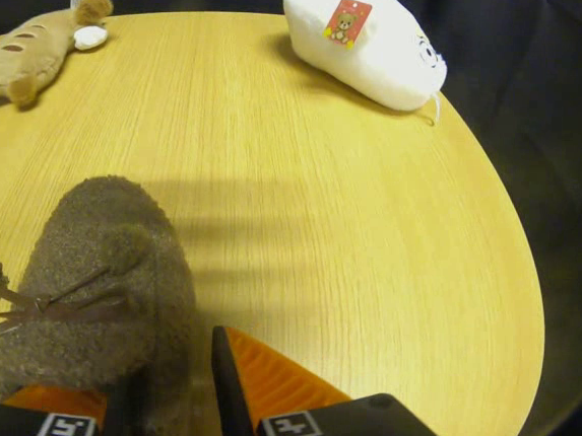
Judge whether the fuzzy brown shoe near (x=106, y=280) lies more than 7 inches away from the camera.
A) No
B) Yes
A
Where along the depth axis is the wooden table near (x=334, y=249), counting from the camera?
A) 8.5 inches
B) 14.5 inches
A
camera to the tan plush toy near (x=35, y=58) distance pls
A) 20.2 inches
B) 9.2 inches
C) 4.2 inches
B
